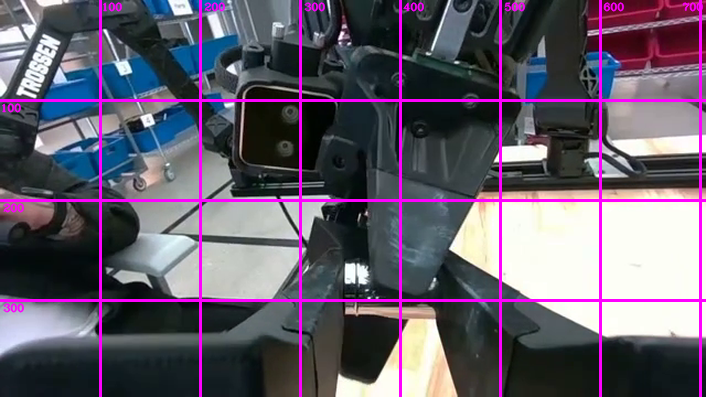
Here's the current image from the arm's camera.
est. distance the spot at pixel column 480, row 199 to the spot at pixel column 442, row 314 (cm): 52.5
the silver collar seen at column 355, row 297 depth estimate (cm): 9.1
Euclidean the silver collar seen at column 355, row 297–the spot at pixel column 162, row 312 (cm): 71.5
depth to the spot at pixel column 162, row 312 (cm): 67.5
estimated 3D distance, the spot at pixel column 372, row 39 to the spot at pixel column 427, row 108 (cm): 4.5
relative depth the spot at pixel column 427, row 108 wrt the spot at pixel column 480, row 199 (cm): -48.5
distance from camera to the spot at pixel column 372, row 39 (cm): 12.5
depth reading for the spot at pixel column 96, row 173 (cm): 291.7
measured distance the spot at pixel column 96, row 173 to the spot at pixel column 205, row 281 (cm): 180.7
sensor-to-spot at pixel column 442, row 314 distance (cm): 9.1
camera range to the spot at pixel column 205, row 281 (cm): 189.3
